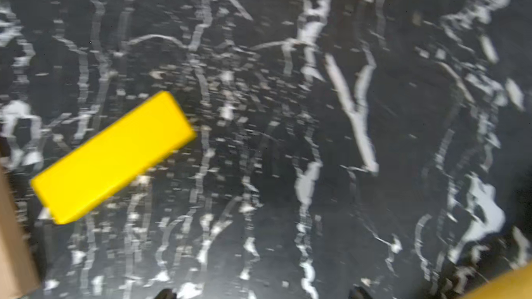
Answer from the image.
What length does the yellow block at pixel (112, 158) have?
92 mm
